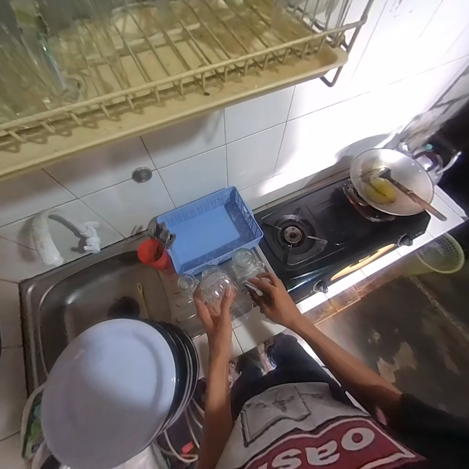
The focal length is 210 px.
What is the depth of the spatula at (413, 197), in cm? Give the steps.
Opposite edges: (381, 170), (446, 219)
Physical size ≈ 30.7 cm
Apparent size = sqrt((446 - 381)^2 + (219 - 170)^2) = 81 px
Distance from the camera = focal length * physical size / apparent size = 210 * 30.7 / 81 = 79.6 cm
